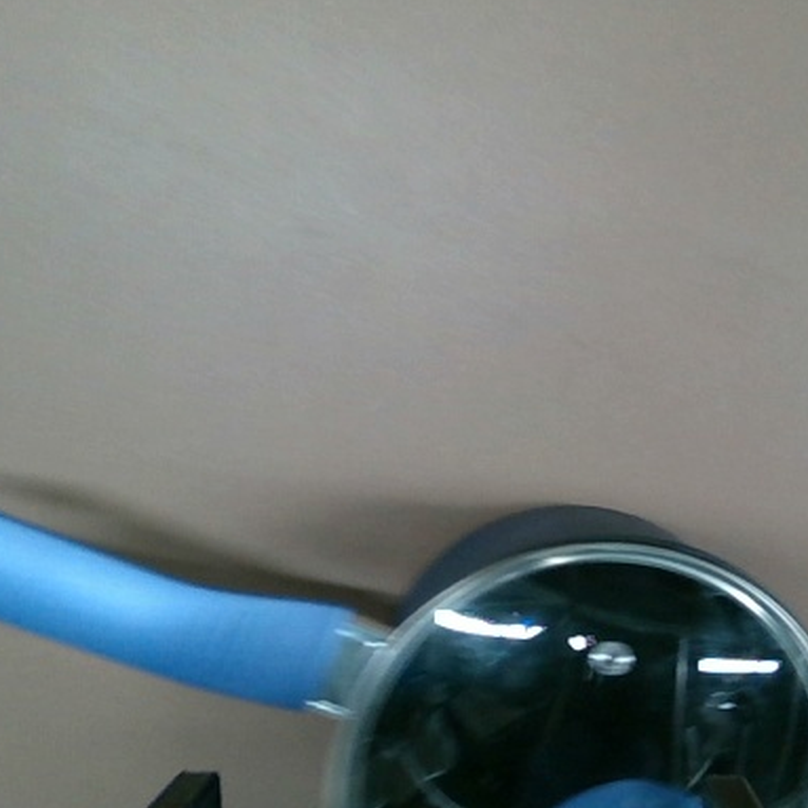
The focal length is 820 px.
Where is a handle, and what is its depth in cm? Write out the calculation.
Location: (264, 650)
Edge pixels: (63, 639), (90, 550)
Span in pixels = √((90 - 63)² + (639 - 550)²) = 93 px
True span ≈ 2.7 cm
Distance = focal length · true span / span in pixels = 820 · 2.7 / 93 = 23.8 cm
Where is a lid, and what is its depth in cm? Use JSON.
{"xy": [583, 667], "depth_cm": 26.0}
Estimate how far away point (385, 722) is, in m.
0.26
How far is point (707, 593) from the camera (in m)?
0.26
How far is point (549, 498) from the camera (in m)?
0.33
